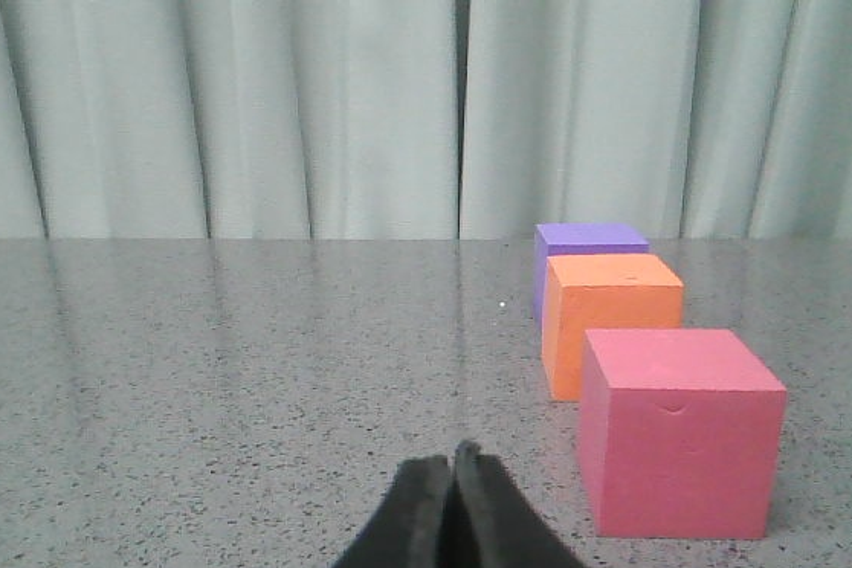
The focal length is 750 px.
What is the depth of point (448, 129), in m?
0.688
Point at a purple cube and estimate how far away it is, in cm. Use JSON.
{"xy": [555, 237], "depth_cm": 46.4}
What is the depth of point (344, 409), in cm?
37.3
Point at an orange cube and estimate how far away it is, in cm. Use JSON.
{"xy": [594, 290], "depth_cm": 36.0}
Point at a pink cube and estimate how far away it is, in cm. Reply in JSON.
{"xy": [683, 408], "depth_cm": 25.4}
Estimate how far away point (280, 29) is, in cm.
65.7
